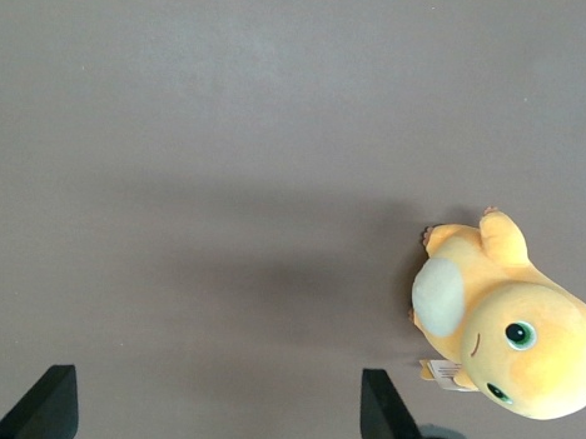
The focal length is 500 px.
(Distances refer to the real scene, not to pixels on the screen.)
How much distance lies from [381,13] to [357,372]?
46.0 centimetres

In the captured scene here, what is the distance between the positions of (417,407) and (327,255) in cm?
28.6

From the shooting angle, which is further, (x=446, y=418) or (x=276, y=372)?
(x=446, y=418)

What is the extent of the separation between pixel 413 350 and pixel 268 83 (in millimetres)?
370

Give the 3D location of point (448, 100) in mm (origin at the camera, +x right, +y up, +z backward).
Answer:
(172, 133, -560)

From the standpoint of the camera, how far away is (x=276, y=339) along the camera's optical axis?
0.62 meters

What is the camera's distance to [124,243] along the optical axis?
0.57 metres

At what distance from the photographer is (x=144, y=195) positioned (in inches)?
22.12

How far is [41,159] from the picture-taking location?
54.3 cm

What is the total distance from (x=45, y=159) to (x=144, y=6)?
202 millimetres

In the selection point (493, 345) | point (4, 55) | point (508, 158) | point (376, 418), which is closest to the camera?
point (376, 418)

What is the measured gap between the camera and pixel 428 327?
538mm

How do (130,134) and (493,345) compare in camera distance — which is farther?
(130,134)

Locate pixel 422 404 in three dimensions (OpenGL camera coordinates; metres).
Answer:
(0.173, -0.248, -0.694)

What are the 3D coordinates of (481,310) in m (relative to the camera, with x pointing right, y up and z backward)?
(0.163, -0.079, -0.450)

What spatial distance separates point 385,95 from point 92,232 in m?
0.37

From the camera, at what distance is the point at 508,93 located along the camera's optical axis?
56.4cm

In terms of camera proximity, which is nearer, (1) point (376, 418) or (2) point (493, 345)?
(1) point (376, 418)

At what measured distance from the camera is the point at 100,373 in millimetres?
609

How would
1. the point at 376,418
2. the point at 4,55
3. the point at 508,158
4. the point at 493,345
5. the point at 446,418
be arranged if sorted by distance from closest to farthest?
1. the point at 376,418
2. the point at 493,345
3. the point at 4,55
4. the point at 508,158
5. the point at 446,418

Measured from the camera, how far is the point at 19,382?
644 mm

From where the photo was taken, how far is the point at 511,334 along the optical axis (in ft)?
1.38

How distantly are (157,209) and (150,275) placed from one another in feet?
0.27
